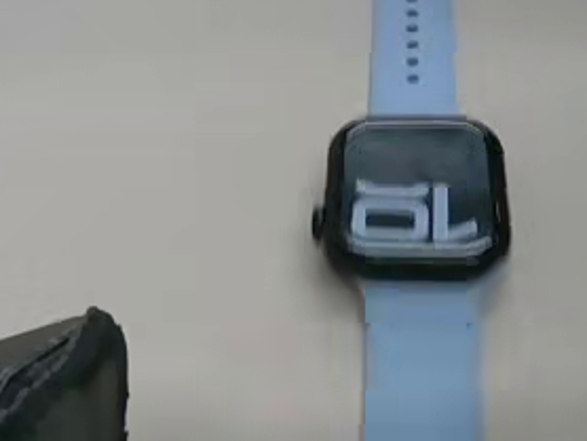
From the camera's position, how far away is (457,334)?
147mm

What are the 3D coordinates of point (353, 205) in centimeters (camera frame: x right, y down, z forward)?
(1.1, -0.3, 15.9)

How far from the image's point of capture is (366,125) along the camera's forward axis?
0.573 ft

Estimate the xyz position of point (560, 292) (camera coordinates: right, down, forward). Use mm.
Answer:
(49, 13, 152)

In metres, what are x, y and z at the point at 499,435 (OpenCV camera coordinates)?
(0.033, 0.035, 0.132)

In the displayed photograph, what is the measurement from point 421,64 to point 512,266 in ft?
0.228

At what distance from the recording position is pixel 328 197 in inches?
6.43

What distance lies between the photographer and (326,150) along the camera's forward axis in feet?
0.609

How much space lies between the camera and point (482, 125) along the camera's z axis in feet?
0.563

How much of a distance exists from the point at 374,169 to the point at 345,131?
0.013 m

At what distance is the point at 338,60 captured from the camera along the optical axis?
8.29 inches

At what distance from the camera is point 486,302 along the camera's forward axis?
0.151m

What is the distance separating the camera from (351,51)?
21.2cm

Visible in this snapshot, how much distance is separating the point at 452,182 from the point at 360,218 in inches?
0.80

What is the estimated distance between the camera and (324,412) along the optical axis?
0.138 m
